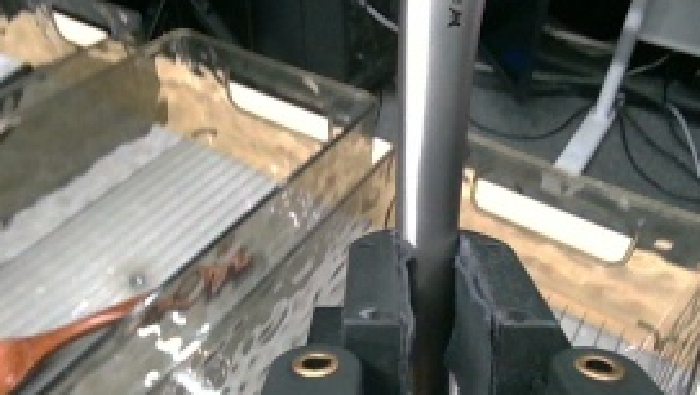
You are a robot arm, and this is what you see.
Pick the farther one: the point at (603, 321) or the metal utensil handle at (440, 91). point at (603, 321)
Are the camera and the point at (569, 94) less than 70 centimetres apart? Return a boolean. False
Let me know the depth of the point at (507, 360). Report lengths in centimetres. 7.2
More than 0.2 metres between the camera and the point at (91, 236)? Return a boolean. True
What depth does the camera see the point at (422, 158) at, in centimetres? 8.7
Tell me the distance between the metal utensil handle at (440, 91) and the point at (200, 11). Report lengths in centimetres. 153.1
